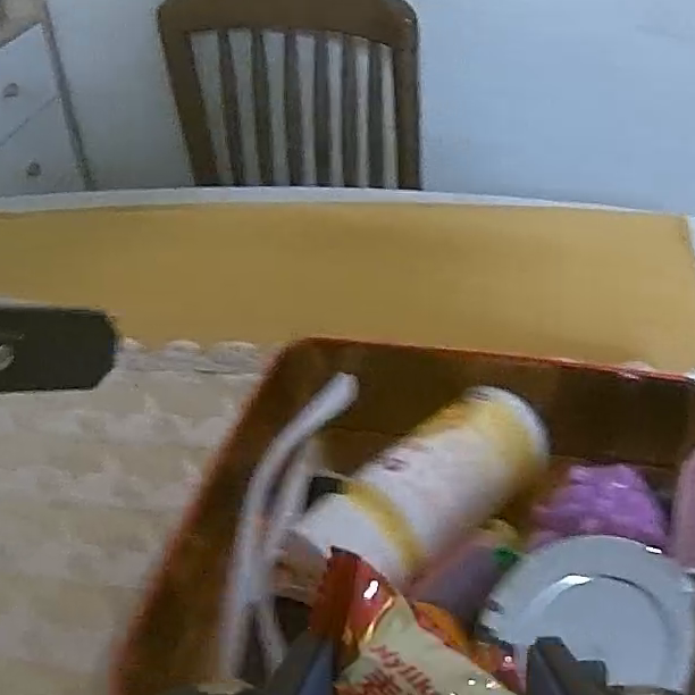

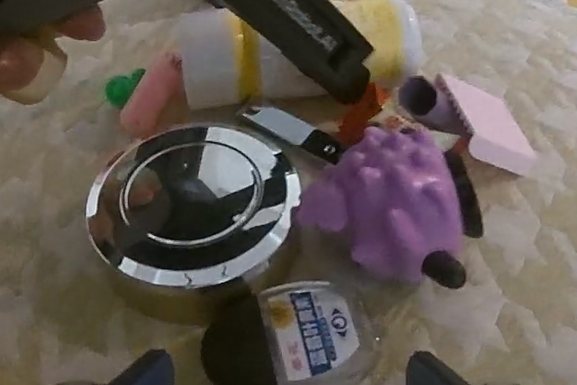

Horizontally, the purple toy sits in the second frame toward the right.
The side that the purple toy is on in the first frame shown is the right.
